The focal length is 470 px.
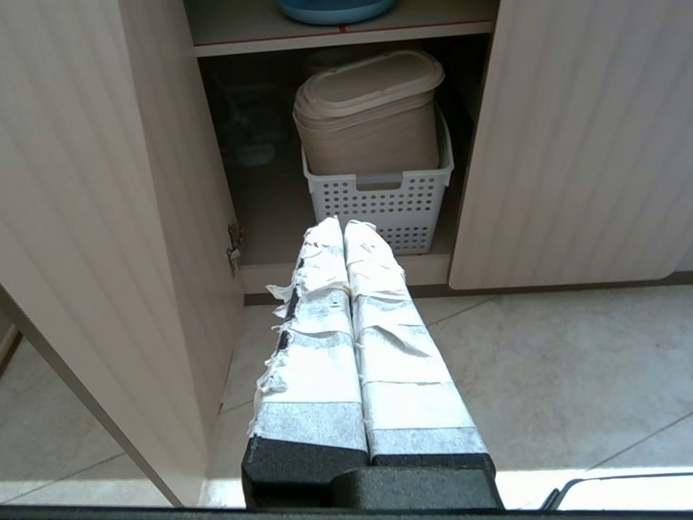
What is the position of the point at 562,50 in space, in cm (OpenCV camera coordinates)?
(26.8, -26.2, 61.0)

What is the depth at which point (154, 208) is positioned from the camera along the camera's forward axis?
0.521 meters

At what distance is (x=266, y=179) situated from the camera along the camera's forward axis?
1132mm

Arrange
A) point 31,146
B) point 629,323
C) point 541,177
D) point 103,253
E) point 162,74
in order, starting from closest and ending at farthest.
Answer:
1. point 31,146
2. point 103,253
3. point 162,74
4. point 541,177
5. point 629,323

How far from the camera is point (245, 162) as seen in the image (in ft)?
3.874

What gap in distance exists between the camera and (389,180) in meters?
0.823

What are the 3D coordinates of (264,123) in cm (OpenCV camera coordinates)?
(-22.4, -36.9, 125.9)

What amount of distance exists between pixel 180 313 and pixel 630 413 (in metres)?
0.726

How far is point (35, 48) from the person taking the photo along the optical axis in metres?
0.331

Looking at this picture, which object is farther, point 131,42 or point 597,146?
point 597,146

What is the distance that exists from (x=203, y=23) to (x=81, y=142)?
17.60 inches

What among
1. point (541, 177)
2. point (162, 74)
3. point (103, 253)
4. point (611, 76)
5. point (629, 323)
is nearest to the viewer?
point (103, 253)

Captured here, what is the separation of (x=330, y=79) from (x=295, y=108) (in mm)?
75

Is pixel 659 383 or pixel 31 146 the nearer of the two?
pixel 31 146

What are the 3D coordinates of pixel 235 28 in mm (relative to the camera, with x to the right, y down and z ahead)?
(-173, -361, 718)

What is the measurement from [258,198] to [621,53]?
73.1 cm

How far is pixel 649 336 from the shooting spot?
0.893m

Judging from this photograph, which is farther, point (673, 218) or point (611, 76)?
point (673, 218)

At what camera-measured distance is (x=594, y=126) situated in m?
0.691

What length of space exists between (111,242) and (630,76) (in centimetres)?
66.9

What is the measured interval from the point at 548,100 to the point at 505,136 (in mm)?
69

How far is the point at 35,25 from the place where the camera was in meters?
0.334

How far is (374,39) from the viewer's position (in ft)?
2.287
